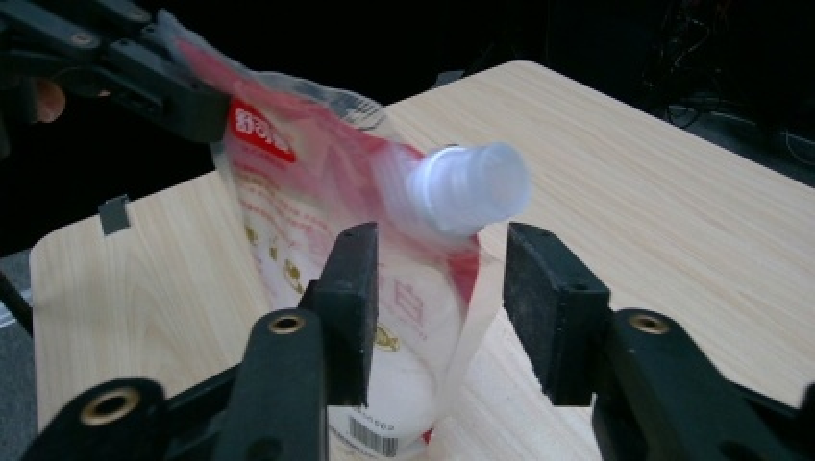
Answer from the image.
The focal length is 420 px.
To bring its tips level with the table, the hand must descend 16.8 centimetres.
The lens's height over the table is 25.3 centimetres.
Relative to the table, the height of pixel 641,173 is 0.0 centimetres.
